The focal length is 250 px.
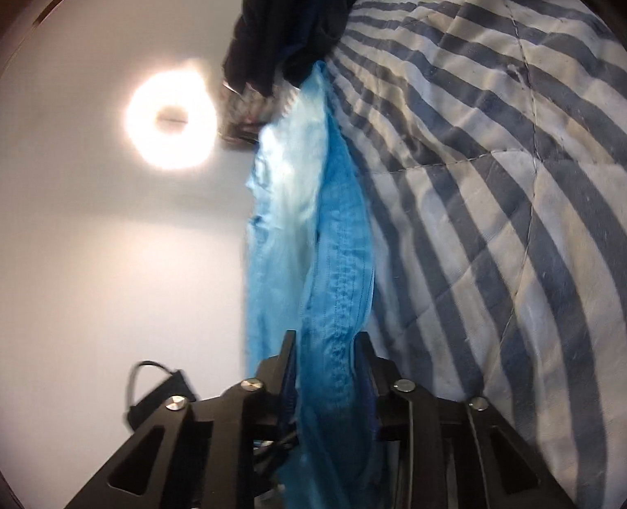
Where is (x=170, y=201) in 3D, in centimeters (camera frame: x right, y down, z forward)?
(-65.1, -24.8, 99.8)

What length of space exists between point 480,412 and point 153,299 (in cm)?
91.0

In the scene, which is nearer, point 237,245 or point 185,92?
point 185,92

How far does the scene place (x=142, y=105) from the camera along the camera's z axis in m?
0.59

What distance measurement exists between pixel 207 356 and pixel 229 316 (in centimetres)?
16.1

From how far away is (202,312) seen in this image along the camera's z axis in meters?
0.78

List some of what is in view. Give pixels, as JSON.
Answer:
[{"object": "ring light", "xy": [169, 120]}, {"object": "blue garment", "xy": [340, 273]}]

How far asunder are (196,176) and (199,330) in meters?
0.78

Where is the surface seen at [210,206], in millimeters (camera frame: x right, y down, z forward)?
(-463, -221, 1064)

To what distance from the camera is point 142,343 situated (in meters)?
0.63

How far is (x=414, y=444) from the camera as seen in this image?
0.166 feet

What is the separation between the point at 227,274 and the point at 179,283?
18.4cm

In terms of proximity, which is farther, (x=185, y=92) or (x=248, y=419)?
(x=185, y=92)

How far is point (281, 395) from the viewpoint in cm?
7.9

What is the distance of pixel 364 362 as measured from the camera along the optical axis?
0.10m

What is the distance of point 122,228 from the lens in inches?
32.59

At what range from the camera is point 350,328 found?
12.9cm

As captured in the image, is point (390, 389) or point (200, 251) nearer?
point (390, 389)
